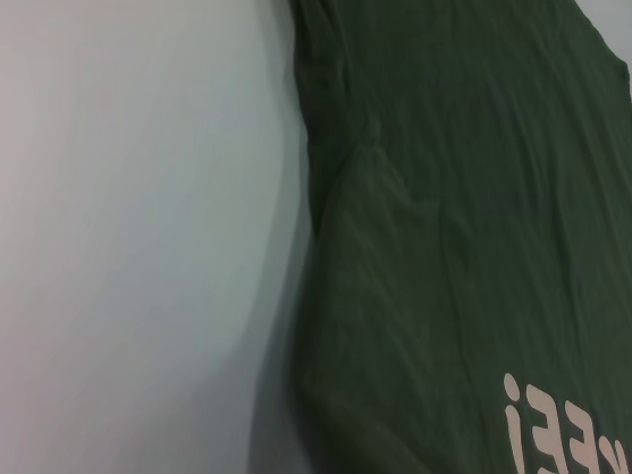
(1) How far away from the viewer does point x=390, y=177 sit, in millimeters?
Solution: 288
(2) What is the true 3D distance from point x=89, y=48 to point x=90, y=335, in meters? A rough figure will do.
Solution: 0.09
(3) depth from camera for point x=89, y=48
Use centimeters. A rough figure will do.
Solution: 21
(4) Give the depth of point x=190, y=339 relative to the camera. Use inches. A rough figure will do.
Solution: 8
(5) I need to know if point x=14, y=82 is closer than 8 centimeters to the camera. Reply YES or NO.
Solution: NO
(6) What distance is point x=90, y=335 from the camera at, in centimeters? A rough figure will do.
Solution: 17
